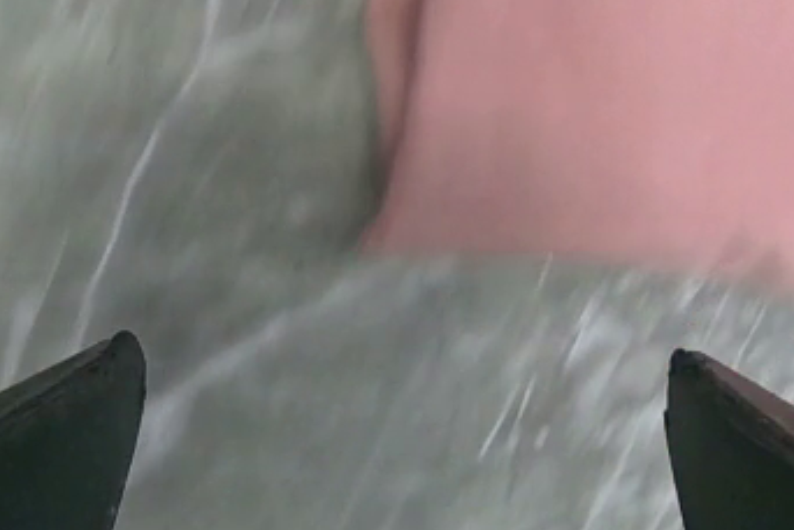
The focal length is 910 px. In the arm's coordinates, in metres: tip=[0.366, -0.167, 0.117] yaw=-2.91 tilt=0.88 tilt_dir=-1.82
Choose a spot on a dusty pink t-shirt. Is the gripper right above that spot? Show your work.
Dusty pink t-shirt: at (716, 1)
Going straight down, the gripper lands at: (228, 278)
Error right in the picture ≈ 0.143 m
Error up in the picture ≈ 0.079 m
Picture right, in the arm's axes = (cos(yaw), sin(yaw)) = (cos(-2.91), sin(-2.91)) = (-0.973, -0.230)
Picture up, in the arm's axes = (-sin(yaw), cos(yaw)) = (0.230, -0.973)
Move = error right * picture right + error up * picture up = 0.143 * (-0.973, -0.230) + 0.079 * (0.230, -0.973) = (-0.121, -0.110) m
Target = tip + move = (0.366, -0.167) + (-0.121, -0.110) = (0.245, -0.277) m
Distance to move = sqrt((-0.121)^2 + (-0.110)^2) = 0.164 m
Lined up (within 0.02 m)? 0.164 >= 0.02, so no
